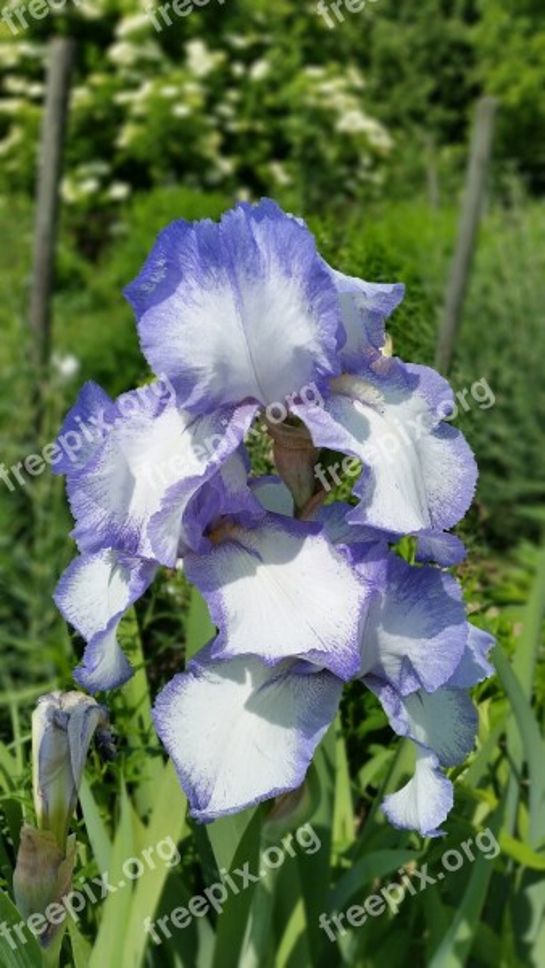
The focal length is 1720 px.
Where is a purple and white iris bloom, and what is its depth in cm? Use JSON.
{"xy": [263, 529], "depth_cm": 67.8}
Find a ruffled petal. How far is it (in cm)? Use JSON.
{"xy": [237, 308], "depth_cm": 64.9}
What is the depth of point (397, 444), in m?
0.665
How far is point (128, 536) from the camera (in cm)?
66.1
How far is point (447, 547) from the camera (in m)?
0.693
